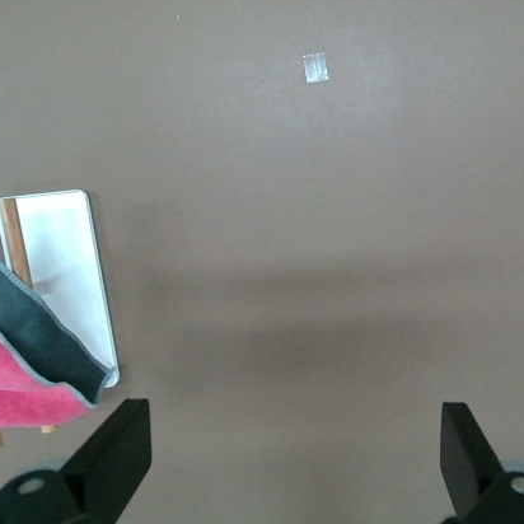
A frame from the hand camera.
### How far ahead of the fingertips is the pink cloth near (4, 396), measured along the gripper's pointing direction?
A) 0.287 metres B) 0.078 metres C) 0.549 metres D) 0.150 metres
A

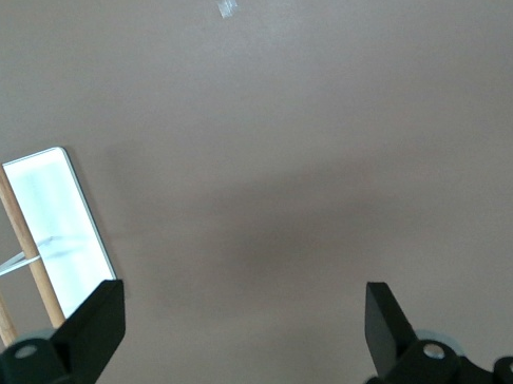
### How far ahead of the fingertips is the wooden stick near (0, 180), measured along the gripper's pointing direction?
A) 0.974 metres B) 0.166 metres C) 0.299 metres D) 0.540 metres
C

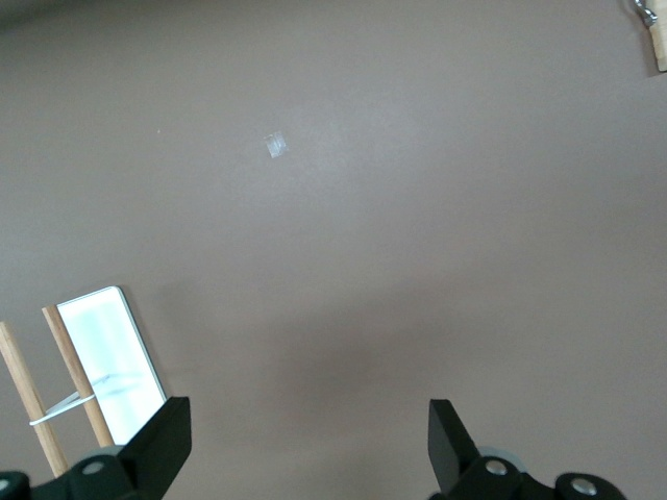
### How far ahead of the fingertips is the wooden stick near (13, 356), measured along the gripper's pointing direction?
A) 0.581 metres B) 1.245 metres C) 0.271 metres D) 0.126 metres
C

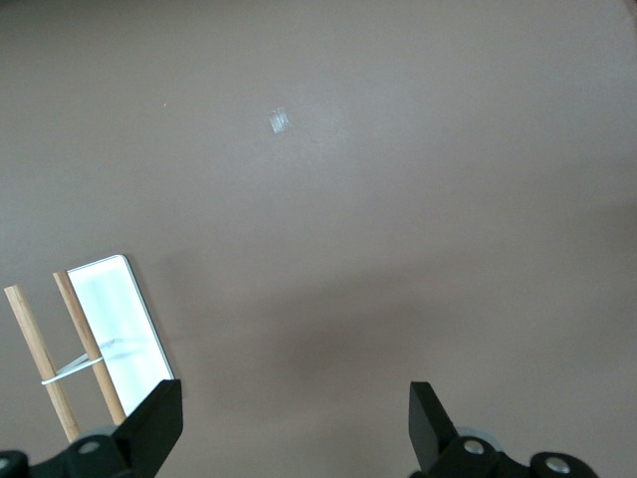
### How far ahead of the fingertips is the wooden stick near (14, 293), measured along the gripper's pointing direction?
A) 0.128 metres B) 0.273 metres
B

